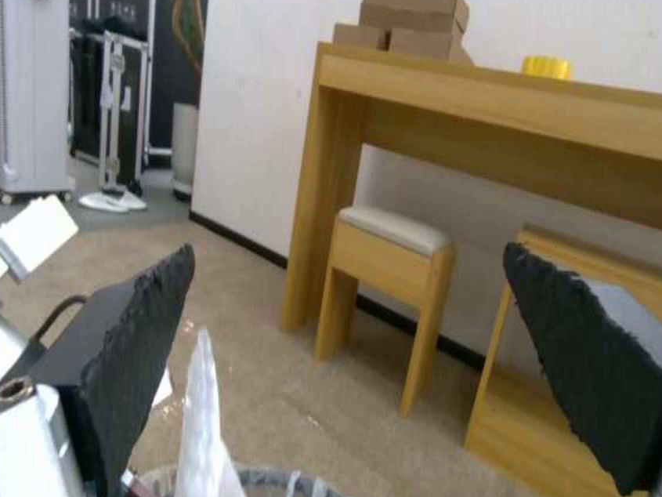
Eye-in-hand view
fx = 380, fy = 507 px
(1) Work out which of the surface at column 446, row 96 and the surface at column 180, row 188 is closer to the camera.
Solution: The surface at column 446, row 96
(2) How much distance separates the camera from the surface at column 385, row 219?
Solution: 117.9 cm
(3) distance camera the surface at column 385, row 276
Solution: 113.4 cm
(4) Could you estimate how far the surface at column 401, row 1 is from the camera?
Solution: 113.2 cm
(5) Would the surface at column 661, row 255 be farther from the viewpoint than the surface at column 122, row 268? (yes/no)
Solution: No
(6) Q: distance between the surface at column 122, row 268 and the surface at column 446, row 96?
Solution: 131.6 cm
